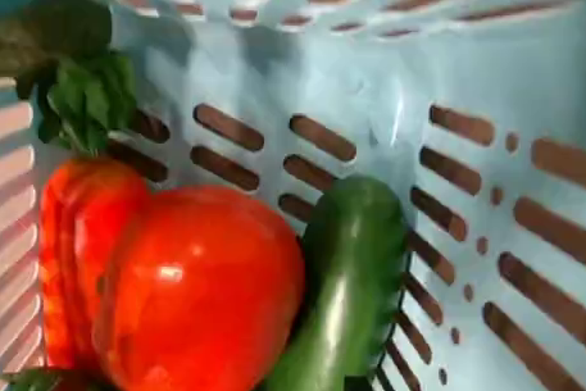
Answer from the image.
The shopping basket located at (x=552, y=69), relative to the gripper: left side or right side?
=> right
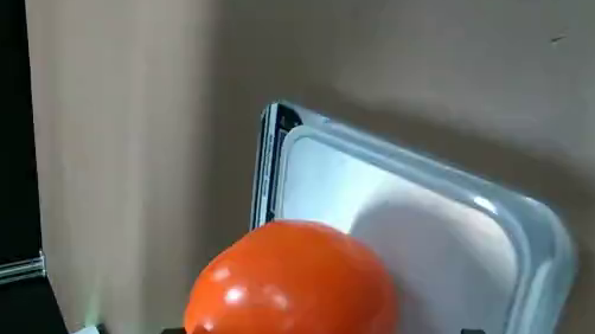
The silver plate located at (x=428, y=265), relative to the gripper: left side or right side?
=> right
